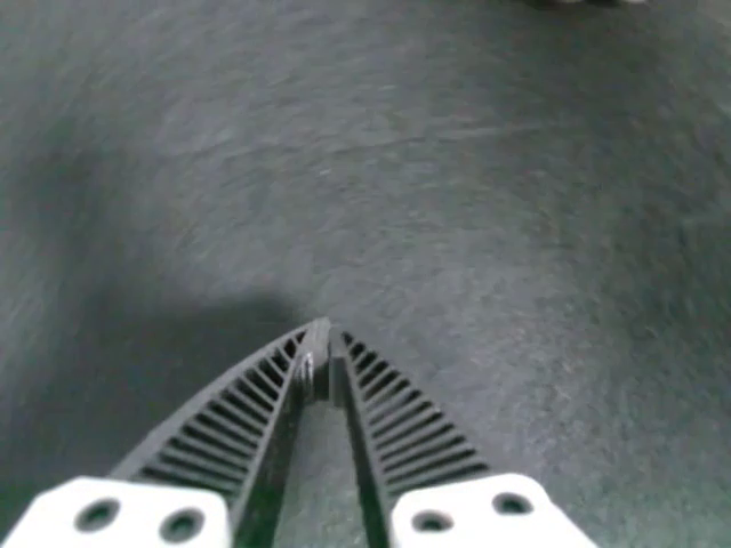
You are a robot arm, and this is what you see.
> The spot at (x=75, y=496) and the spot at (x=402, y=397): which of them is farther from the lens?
the spot at (x=402, y=397)
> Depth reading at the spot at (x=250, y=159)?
16.3 centimetres
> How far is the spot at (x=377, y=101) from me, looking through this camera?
16.7 centimetres
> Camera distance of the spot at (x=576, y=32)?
17.0 centimetres
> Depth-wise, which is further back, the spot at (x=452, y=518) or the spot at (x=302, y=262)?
the spot at (x=302, y=262)
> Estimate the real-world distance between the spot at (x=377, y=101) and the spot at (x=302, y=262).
5.8 centimetres
